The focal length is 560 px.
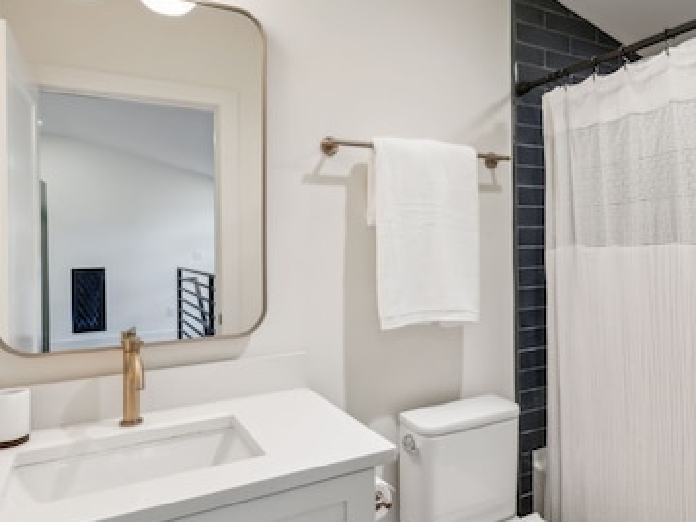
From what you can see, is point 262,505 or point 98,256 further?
point 98,256

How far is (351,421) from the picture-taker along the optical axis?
1.30 metres

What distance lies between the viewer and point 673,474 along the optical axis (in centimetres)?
148

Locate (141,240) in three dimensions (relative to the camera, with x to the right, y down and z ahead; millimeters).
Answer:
(-496, -53, 1480)

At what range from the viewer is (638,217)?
154cm

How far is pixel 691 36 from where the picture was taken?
6.58ft

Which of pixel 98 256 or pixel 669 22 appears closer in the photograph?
pixel 98 256

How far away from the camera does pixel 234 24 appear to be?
1.53 meters

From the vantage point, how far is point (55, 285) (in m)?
1.42

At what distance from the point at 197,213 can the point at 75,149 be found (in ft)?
1.00

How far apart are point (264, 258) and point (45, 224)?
1.64 ft

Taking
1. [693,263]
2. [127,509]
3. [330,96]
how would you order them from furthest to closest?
[330,96]
[693,263]
[127,509]

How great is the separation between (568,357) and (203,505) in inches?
51.6

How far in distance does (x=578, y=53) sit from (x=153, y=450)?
1947 millimetres

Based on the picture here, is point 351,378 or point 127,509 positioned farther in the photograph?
point 351,378

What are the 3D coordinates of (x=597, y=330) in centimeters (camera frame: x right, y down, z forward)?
(80, 22, 170)

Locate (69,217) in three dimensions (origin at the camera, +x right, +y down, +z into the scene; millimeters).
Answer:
(-636, -106, 1425)

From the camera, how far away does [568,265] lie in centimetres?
181

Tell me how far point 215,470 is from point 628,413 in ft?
3.99

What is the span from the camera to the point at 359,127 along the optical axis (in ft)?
5.57

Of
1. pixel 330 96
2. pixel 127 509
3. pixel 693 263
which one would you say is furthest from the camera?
pixel 330 96

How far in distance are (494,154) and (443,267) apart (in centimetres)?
48

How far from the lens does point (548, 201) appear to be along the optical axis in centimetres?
190
